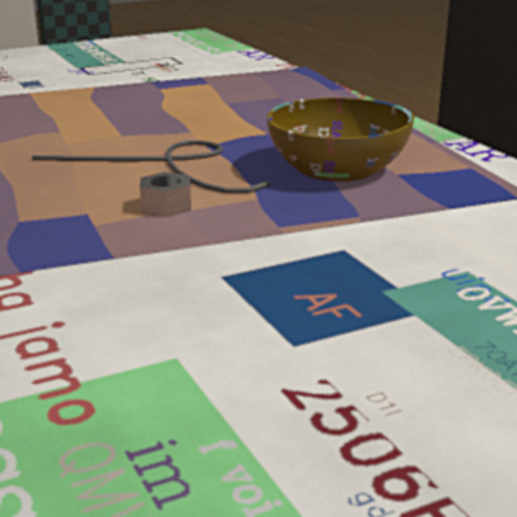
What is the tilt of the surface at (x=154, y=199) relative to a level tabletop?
Roughly 90°
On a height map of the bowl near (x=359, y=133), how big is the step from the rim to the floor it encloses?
Roughly 2.3 centimeters
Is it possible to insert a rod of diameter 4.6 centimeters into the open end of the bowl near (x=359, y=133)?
Yep
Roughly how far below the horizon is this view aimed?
Roughly 25°
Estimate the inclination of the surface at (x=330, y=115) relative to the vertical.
Roughly 20°
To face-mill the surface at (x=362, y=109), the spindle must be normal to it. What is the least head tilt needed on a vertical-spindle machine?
Roughly 79°
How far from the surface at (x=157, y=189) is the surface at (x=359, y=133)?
Roughly 14.8 centimeters
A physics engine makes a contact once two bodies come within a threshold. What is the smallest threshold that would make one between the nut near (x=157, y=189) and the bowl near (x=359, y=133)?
Roughly 5.6 centimeters
